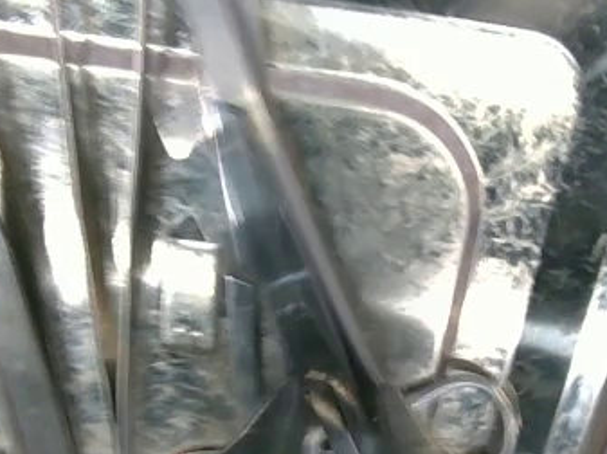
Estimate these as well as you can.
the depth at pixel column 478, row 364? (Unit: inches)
about 5.8 inches
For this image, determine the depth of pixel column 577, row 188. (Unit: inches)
about 5.3 inches
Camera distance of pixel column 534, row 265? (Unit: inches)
about 5.5 inches
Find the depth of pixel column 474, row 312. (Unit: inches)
about 5.6 inches
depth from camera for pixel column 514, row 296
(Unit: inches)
about 5.6 inches
